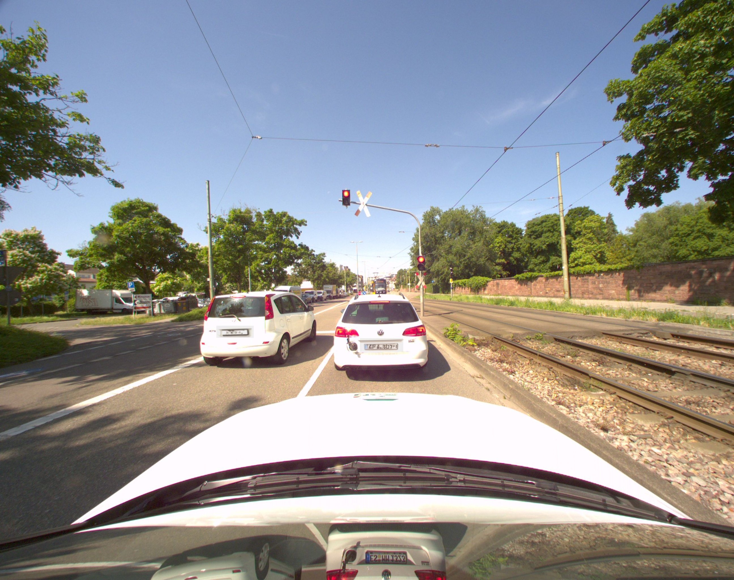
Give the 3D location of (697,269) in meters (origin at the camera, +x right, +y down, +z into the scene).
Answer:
(14.69, -0.84, 12.38)

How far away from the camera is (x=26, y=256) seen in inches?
1088

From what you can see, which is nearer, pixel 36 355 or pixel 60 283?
pixel 36 355

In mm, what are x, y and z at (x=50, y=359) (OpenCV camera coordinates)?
(-9300, 2029, 7939)

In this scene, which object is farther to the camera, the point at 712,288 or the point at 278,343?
the point at 712,288

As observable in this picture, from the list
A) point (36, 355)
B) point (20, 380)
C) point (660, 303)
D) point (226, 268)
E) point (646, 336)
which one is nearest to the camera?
point (20, 380)

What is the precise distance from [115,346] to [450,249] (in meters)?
51.3

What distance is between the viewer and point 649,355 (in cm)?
566

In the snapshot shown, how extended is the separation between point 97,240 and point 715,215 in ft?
121

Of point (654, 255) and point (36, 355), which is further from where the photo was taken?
point (654, 255)

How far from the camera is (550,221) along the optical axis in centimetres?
7510

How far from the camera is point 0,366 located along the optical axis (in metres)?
7.18

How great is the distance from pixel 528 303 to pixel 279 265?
95.9ft

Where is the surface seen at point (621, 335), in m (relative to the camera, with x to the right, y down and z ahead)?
(6.47, 1.22, 7.13)

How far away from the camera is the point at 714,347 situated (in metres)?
6.19

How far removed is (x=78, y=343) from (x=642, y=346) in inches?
742

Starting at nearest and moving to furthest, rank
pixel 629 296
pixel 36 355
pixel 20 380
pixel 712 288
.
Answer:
pixel 20 380 → pixel 36 355 → pixel 712 288 → pixel 629 296

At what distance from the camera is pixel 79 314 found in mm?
33511

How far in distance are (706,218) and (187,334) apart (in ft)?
74.0

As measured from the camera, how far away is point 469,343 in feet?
23.9

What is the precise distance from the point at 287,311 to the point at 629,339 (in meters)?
8.62

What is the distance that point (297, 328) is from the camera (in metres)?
6.79

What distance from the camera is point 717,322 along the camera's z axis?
7278 millimetres
